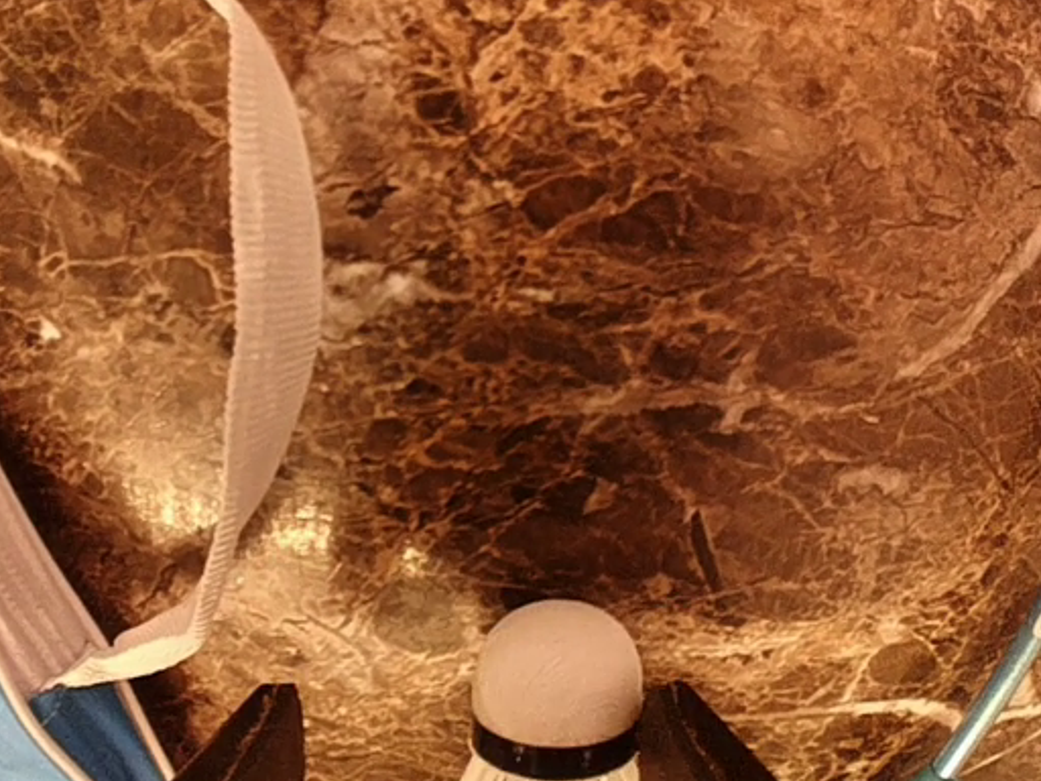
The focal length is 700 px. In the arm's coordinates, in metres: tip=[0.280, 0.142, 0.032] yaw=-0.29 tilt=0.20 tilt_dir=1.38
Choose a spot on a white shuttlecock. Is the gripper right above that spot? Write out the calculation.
White shuttlecock: at (562, 678)
Where the gripper would land: (471, 714)
Gap right in the image ≈ 0.014 m
Gap up in the image ≈ 0.006 m
Image right, in the arm's axes = (cos(yaw), sin(yaw)) = (cos(-0.29), sin(-0.29)) = (0.958, -0.286)
Image up, in the arm's axes = (-sin(yaw), cos(yaw)) = (0.286, 0.958)
Move = gap right × image right + gap up × image up = 0.014 × (0.958, -0.286) + 0.006 × (0.286, 0.958) = (0.015, 0.002) m
Goal = tip + move = (0.280, 0.142) + (0.015, 0.002) = (0.295, 0.144) m
Length of the move = √(0.015² + 0.002²) = 0.015 m
Lined up (within 0.02 m)? 0.015 < 0.02, so yes
